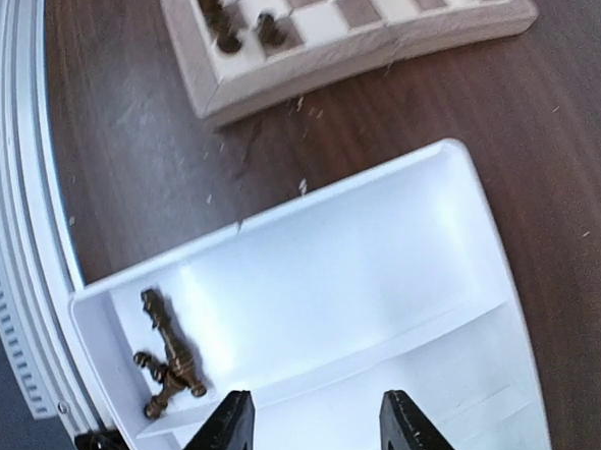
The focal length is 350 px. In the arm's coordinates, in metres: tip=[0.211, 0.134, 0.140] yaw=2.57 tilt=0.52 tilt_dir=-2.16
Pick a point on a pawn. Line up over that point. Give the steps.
Pawn: pixel (271, 36)
Going straight down, the gripper lands at: (315, 329)
Gap right in the picture: about -0.025 m
Gap up in the picture: about 0.189 m
Picture right, in the arm's axes = (cos(yaw), sin(yaw)) = (cos(2.57), sin(2.57)) = (-0.841, 0.541)
Picture up, in the arm's axes = (-sin(yaw), cos(yaw)) = (-0.541, -0.841)
Move = gap right * picture right + gap up * picture up = -0.025 * (-0.841, 0.541) + 0.189 * (-0.541, -0.841) = (-0.081, -0.172) m
New position = tip + move = (0.211, 0.134) + (-0.081, -0.172) = (0.130, -0.038) m
Length of the move = sqrt((-0.081)^2 + (-0.172)^2) = 0.190 m
Lined up before the move (within 0.02 m)? 0.190 >= 0.02, so no
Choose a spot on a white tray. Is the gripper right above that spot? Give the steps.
White tray: pixel (369, 287)
Going straight down, the gripper lands at: (315, 329)
Gap right in the picture: about 0.035 m
Gap up in the picture: about 0.026 m
Picture right, in the arm's axes = (cos(yaw), sin(yaw)) = (cos(2.57), sin(2.57)) = (-0.841, 0.541)
Picture up, in the arm's axes = (-sin(yaw), cos(yaw)) = (-0.541, -0.841)
Move = gap right * picture right + gap up * picture up = 0.035 * (-0.841, 0.541) + 0.026 * (-0.541, -0.841) = (-0.044, -0.003) m
New position = tip + move = (0.211, 0.134) + (-0.044, -0.003) = (0.167, 0.131) m
Length of the move = sqrt((-0.044)^2 + (-0.003)^2) = 0.044 m
Lined up (within 0.02 m)? 0.044 >= 0.02, so no
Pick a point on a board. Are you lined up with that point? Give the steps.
Board: pixel (345, 29)
Going straight down, the gripper lands at: (315, 329)
Gap right in the picture: about 0.025 m
Gap up in the picture: about 0.197 m
Picture right, in the arm's axes = (cos(yaw), sin(yaw)) = (cos(2.57), sin(2.57)) = (-0.841, 0.541)
Picture up, in the arm's axes = (-sin(yaw), cos(yaw)) = (-0.541, -0.841)
Move = gap right * picture right + gap up * picture up = 0.025 * (-0.841, 0.541) + 0.197 * (-0.541, -0.841) = (-0.128, -0.152) m
New position = tip + move = (0.211, 0.134) + (-0.128, -0.152) = (0.083, -0.018) m
Length of the move = sqrt((-0.128)^2 + (-0.152)^2) = 0.199 m
Lined up (within 0.02 m)? 0.199 >= 0.02, so no
